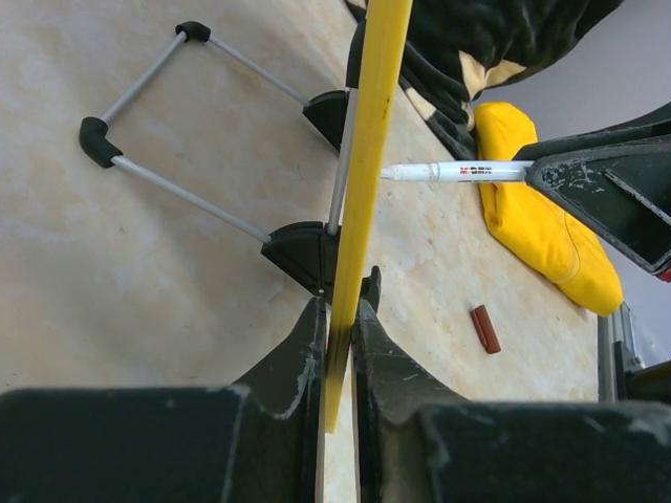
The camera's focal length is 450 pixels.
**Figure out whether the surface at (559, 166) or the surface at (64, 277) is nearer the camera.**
Weighing the surface at (64, 277) against the surface at (559, 166) for camera distance, the nearer is the surface at (64, 277).

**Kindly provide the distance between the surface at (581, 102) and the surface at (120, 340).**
The Euclidean distance from the surface at (581, 102) to the surface at (120, 340) measures 80.6 centimeters.

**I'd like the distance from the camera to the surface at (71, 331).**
The estimated depth of the surface at (71, 331) from the camera is 16.6 centimeters.

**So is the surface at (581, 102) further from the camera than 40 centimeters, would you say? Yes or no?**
yes

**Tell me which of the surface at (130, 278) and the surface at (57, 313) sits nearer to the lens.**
Of the surface at (130, 278) and the surface at (57, 313), the camera is closer to the surface at (57, 313).

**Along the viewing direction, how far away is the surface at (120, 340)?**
From the lens, the surface at (120, 340) is about 17.7 centimeters away.

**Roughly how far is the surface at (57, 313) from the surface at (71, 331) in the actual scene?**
A string stretched from the surface at (57, 313) to the surface at (71, 331) would measure 0.8 centimeters.

